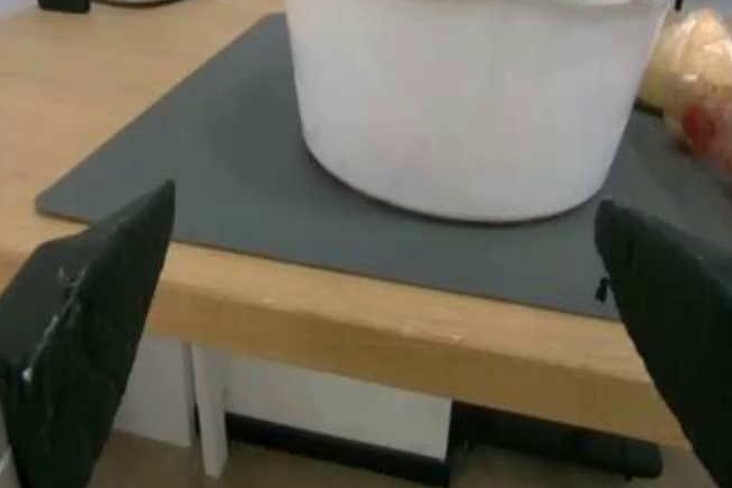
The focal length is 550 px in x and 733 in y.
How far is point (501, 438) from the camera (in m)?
1.24
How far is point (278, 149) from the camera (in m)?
0.34
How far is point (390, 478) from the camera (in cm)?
115.9
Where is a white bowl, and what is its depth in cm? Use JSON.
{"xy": [471, 58], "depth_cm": 24.2}
